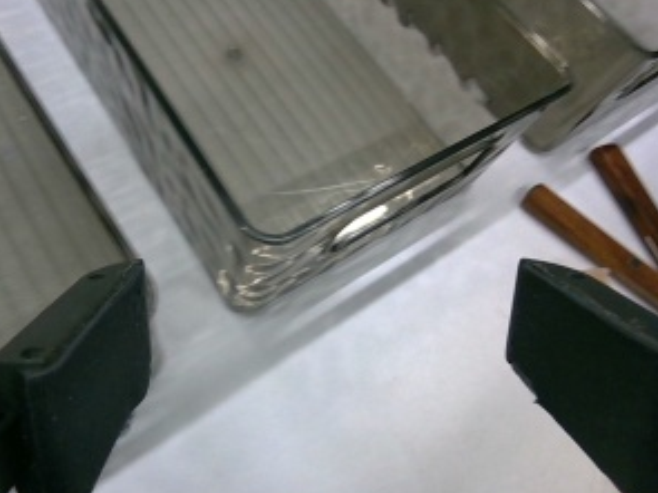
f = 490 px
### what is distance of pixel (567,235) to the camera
Around 0.260 m.

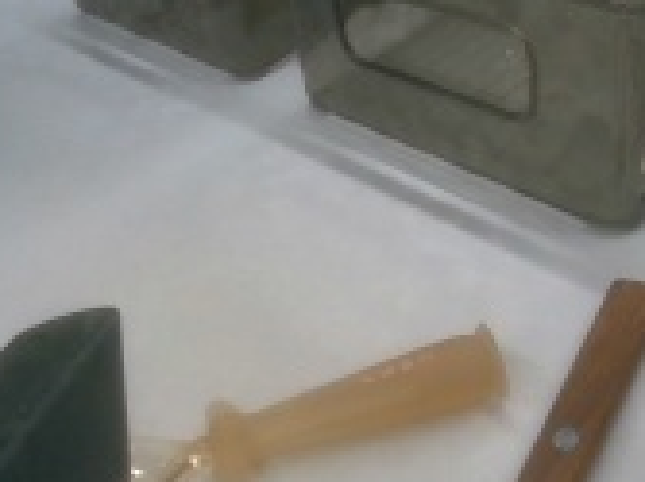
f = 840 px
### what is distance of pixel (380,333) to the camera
Around 0.249 m.

